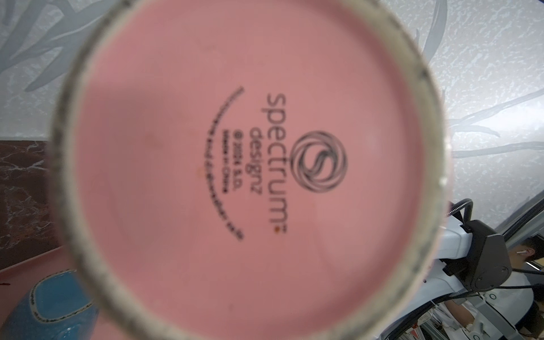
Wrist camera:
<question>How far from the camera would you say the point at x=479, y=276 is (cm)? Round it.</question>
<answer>29 centimeters</answer>
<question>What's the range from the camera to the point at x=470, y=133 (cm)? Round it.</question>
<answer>55 centimeters</answer>
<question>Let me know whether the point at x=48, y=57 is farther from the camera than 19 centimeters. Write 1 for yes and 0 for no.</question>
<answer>1</answer>
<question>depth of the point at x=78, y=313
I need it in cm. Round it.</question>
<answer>19 centimeters</answer>
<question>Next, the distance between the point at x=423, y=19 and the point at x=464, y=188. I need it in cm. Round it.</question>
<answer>49 centimeters</answer>
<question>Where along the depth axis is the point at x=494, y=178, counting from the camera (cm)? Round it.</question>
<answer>55 centimeters</answer>
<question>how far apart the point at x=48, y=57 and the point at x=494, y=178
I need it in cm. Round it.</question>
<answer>113 centimeters</answer>
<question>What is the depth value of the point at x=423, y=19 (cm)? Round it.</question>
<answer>56 centimeters</answer>
